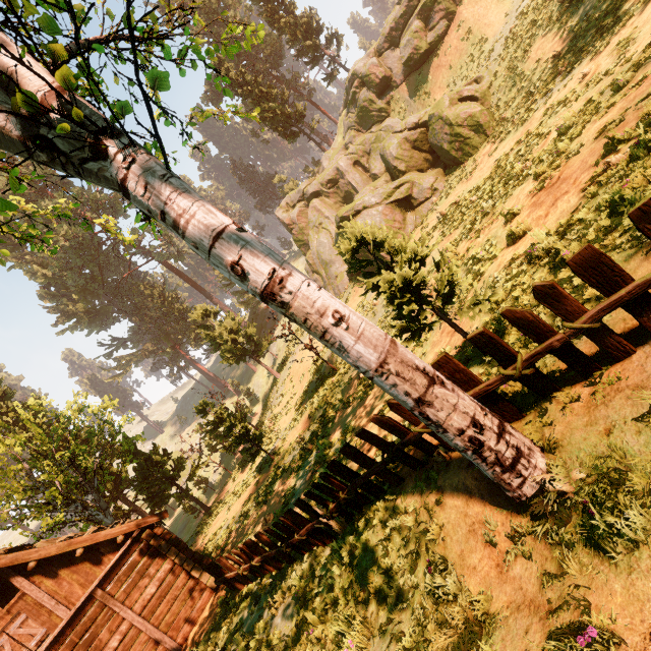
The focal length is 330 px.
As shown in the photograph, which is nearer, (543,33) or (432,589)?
(432,589)

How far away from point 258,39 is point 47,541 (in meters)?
16.8

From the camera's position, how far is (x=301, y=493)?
11.7 m

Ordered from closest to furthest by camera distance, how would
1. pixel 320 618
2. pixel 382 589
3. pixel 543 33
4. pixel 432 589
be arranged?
pixel 432 589 < pixel 382 589 < pixel 320 618 < pixel 543 33

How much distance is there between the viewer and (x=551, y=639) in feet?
9.01

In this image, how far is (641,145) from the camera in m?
5.81

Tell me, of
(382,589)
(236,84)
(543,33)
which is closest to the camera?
(382,589)

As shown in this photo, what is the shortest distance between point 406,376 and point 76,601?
1449cm

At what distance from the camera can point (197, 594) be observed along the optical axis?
11961 mm

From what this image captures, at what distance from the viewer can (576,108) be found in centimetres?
1098

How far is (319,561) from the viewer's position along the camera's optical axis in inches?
301

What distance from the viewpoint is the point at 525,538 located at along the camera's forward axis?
3635 mm

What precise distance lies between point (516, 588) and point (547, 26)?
2387 centimetres

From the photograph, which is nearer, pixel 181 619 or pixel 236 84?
pixel 181 619

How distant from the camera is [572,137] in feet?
31.1

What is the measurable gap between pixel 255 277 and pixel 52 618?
47.7 ft

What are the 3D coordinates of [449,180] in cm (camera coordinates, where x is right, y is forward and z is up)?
(780, 2055, 915)

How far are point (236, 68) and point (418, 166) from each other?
4782 centimetres

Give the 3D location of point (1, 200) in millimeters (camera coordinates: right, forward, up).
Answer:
(-3602, 3619, 1385)

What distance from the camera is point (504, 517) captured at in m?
3.98

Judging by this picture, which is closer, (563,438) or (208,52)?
(563,438)

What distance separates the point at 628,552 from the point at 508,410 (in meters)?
1.90

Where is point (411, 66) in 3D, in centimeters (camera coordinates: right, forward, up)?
(690, 2614, 2079)
